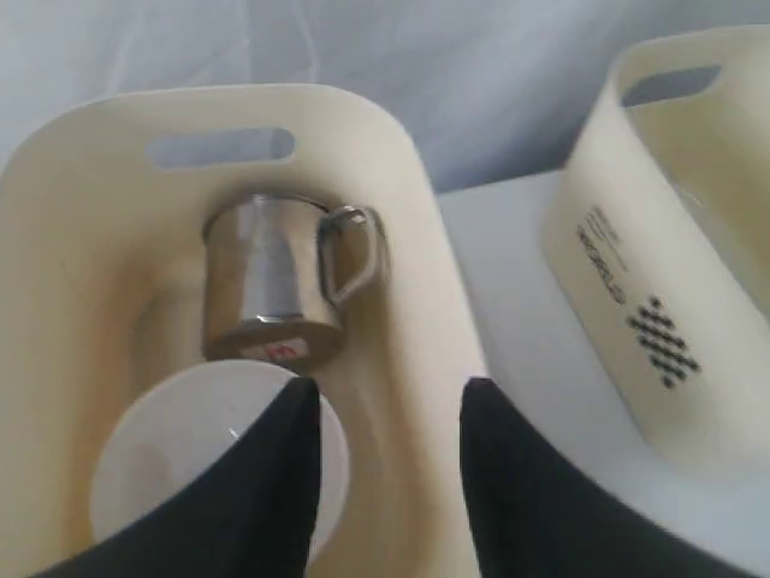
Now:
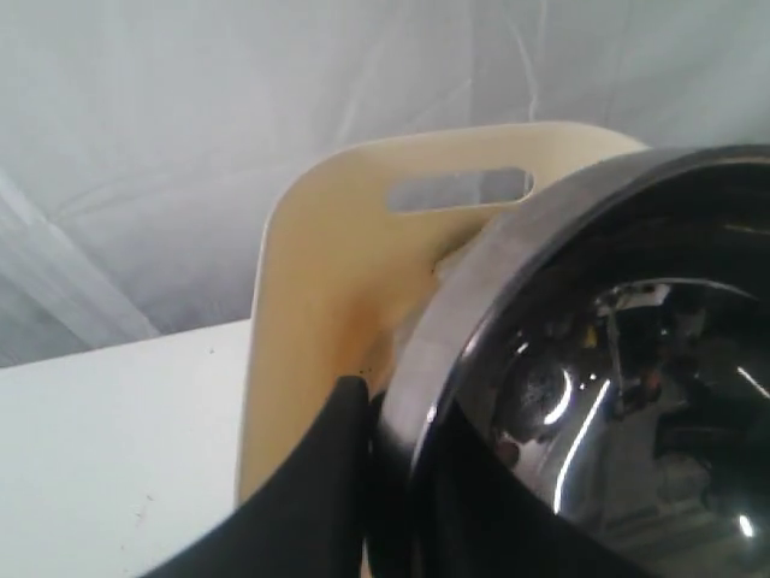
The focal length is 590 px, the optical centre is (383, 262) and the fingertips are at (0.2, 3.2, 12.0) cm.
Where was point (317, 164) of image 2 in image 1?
[58, 116]
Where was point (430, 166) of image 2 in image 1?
[192, 121]
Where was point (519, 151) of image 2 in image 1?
[282, 109]
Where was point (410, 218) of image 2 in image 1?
[178, 174]
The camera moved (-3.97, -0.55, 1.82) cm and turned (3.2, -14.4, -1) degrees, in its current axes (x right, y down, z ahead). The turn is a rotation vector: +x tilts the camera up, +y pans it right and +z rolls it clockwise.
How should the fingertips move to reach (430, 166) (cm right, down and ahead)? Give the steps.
Same point in image 1: (192, 121)
Lens distortion: small
Corrected for the turn = (192, 121) rotated by (-3.2, 14.4, 1) degrees = (350, 159)
Parallax in x = 350 - 430 = -80 px
Pixels from centre = 350 - 383 = -33 px
Depth = (focal length * move right - pixels from centre * move ahead) / parallax = (590 * (-3.97) - (-33) * 1.82) / (-80) = (-2342.3 - (-60.06)) / (-80) = -2282.24 / (-80) = 28.5 cm
Right of the camera = (x - centre x) * depth / focal length = (430 - 383) * 28.5 / 590 = 2.3 cm
Down from the camera = (y - centre y) * depth / focal length = (166 - 262) * 28.5 / 590 = -4.6 cm
Offset = (right, down, depth) - fingertips = (2.3, -4.6, 28.5) - (0.2, 3.2, 12.0) = (2.1, -7.8, 16.5) cm
Is that point where the fingertips would close? no
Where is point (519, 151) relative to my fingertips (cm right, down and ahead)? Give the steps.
Same point in image 1: (282, 109)
Lens distortion: small
Corrected for the turn = (282, 109) rotated by (-3.2, 14.4, 1) degrees = (434, 145)
Parallax in x = 434 - 519 = -85 px
Pixels from centre = 434 - 383 = 51 px
Depth = (focal length * move right - pixels from centre * move ahead) / parallax = (590 * (-3.97) - 51 * 1.82) / (-85) = (-2342.3 - 92.82) / (-85) = -2435.12 / (-85) = 28.6 cm
Right of the camera = (x - centre x) * depth / focal length = (519 - 383) * 28.6 / 590 = 6.6 cm
Down from the camera = (y - centre y) * depth / focal length = (151 - 262) * 28.6 / 590 = -5.4 cm
Offset = (right, down, depth) - fingertips = (6.6, -5.4, 28.6) - (0.2, 3.2, 12.0) = (6.4, -8.6, 16.6) cm
Is that point where the fingertips would close? no
